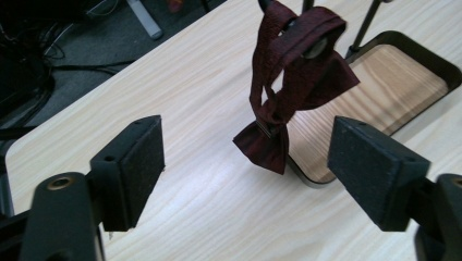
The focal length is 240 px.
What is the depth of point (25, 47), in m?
1.29
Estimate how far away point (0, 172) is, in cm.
113.4
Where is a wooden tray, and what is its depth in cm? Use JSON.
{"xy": [406, 77], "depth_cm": 27.2}
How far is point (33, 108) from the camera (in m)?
1.25
